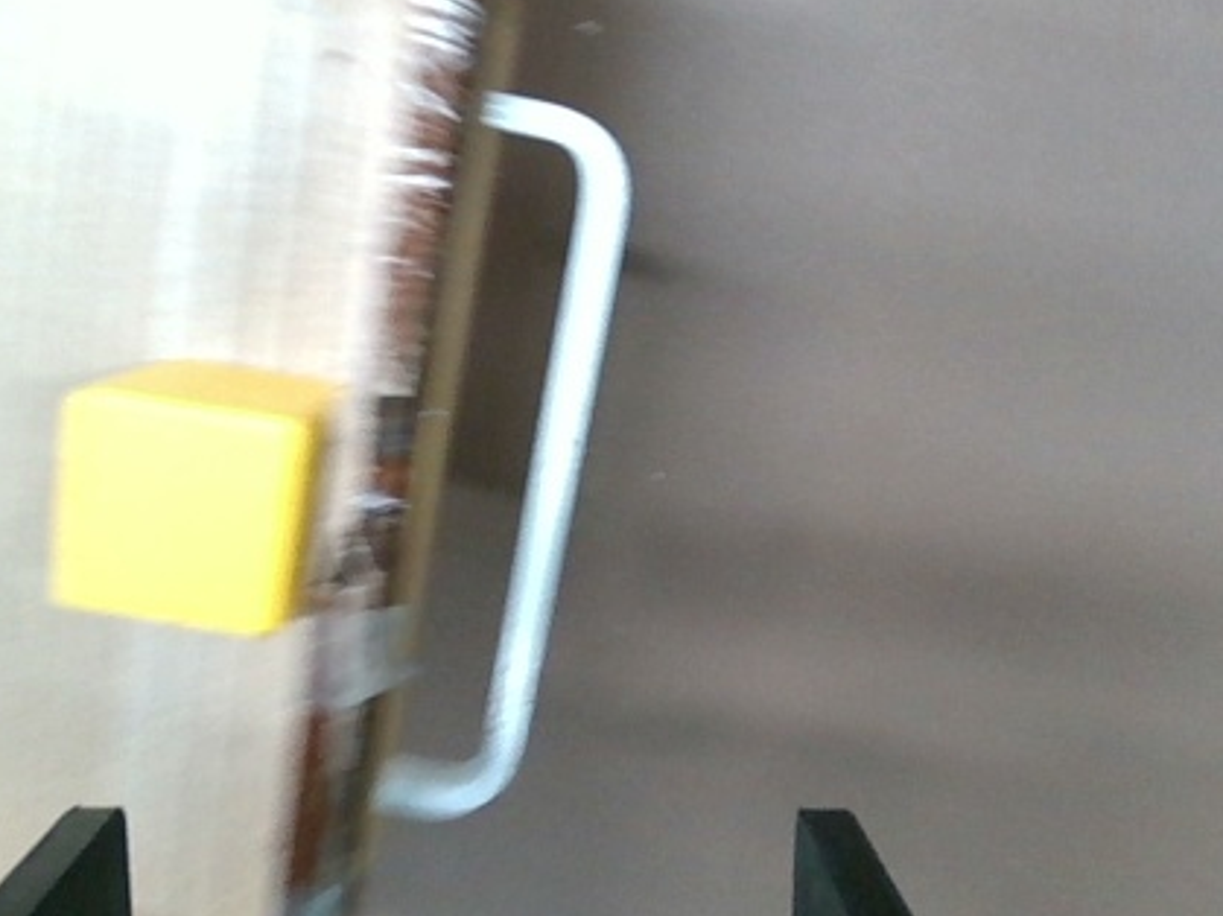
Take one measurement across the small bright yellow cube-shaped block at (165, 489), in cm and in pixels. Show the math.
Actual span: about 5.6 cm
Edges: (57, 471), (311, 513)
Span in the image = sqrt((311 - 57)^2 + (513 - 471)^2) = 257 px
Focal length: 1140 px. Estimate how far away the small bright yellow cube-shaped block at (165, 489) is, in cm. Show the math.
Distance from the camera = focal length * actual span / span in the image = 1140 * 5.6 / 257 = 24.8 cm
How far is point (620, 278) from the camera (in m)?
0.386
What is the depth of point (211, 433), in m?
0.239
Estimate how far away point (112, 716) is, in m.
0.308
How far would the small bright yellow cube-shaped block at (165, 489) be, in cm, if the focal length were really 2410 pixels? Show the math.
Distance from the camera = focal length * actual span / span in the image = 2410 * 5.6 / 257 = 52.5 cm
